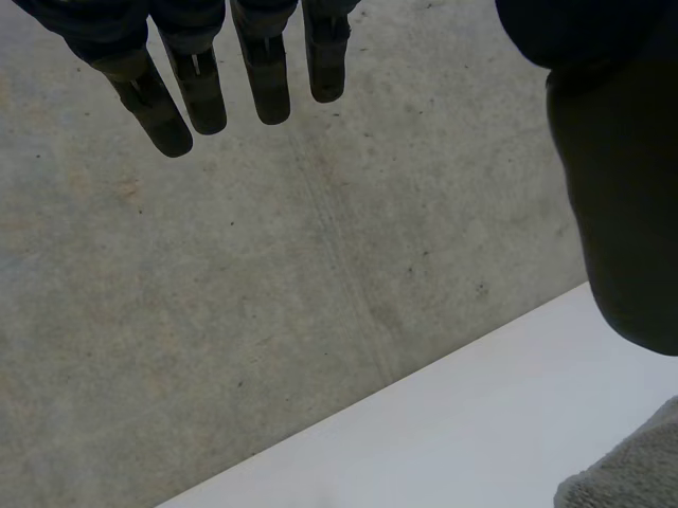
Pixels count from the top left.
Q: Which is closest to the camera between the spot at pixel (335, 128) and the spot at pixel (72, 314)?
A. the spot at pixel (335, 128)
B. the spot at pixel (72, 314)
A: B.
Q: Which is closest to the camera between the spot at pixel (15, 125) and the spot at pixel (463, 177)?
A. the spot at pixel (15, 125)
B. the spot at pixel (463, 177)
A: A.
Q: please estimate depth for the spot at pixel (326, 347)
A. 0.63 metres
B. 0.30 metres
A: A.
Q: Say how far the spot at pixel (326, 347) is from the spot at pixel (449, 372).
A. 0.81 metres
B. 0.38 metres
C. 1.70 metres
D. 0.18 metres
A: D.
Q: depth from camera for the spot at pixel (293, 121)
A. 0.29 metres
B. 0.63 metres
C. 0.43 metres
D. 0.94 metres
A: B.
Q: Please report the distance between the lens and the spot at pixel (449, 372).
A. 1.22 metres
B. 0.29 metres
C. 2.48 metres
D. 0.60 metres
A: D.
